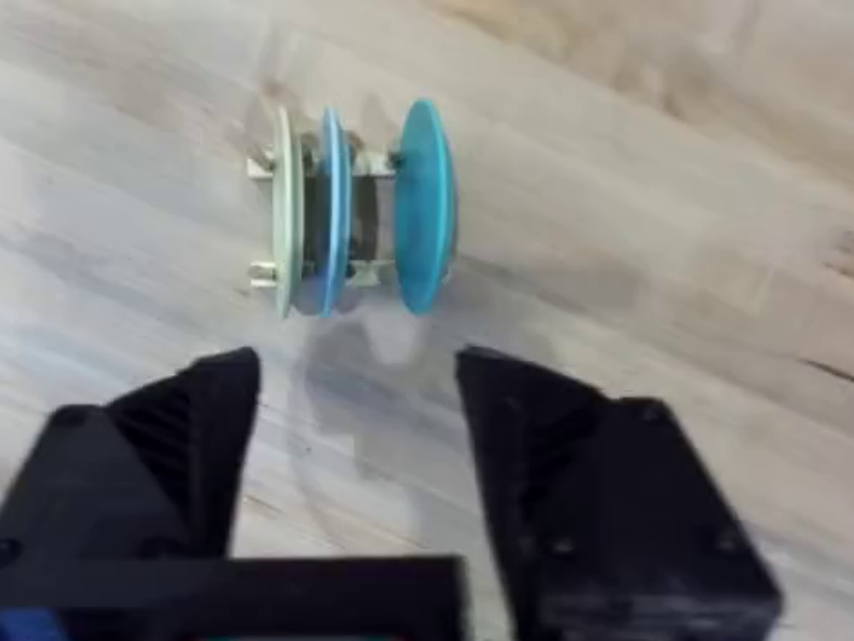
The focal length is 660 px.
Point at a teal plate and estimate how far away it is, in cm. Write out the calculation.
Position in the image: (425, 204)
Opposite edges: (425, 100), (425, 311)
Size in pixels = 311 − 100 = 211 px
Real size ≈ 10.6 cm
Distance = focal length × real size / size in pixels = 660 × 10.6 / 211 = 33.2 cm
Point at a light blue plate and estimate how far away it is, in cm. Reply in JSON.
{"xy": [338, 210], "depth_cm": 29.9}
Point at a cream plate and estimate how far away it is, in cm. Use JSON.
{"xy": [286, 210], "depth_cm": 31.9}
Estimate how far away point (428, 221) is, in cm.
32.7
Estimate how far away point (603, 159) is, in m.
0.42
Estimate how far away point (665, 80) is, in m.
0.41
